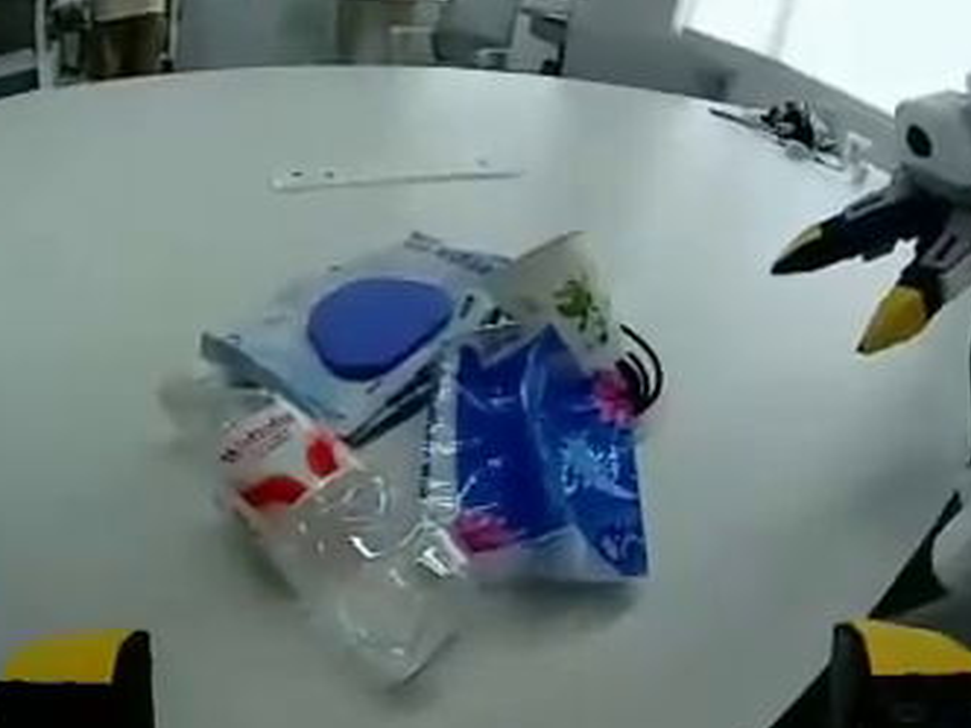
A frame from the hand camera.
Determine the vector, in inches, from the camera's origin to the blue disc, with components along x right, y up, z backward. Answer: -3.1, 1.0, -14.8
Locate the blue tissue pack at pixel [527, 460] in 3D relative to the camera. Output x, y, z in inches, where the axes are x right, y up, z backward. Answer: 0.6, -1.7, -10.9
